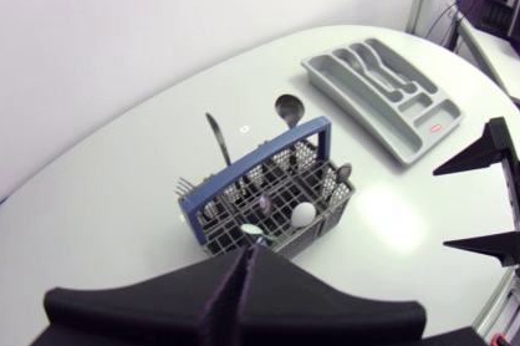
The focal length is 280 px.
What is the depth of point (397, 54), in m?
0.67
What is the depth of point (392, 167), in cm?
54.0
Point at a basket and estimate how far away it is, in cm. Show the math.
Location: (285, 171)
Opposite edges: (201, 247), (334, 165)
Size in pixels = sqrt((334 - 201)**2 + (247 - 165)**2) = 156 px
Physical size ~ 22.6 cm
Depth = focal length * physical size / size in pixels = 280 * 22.6 / 156 = 40.6 cm
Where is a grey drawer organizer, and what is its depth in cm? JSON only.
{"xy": [367, 77], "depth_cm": 66.4}
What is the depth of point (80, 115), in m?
0.61
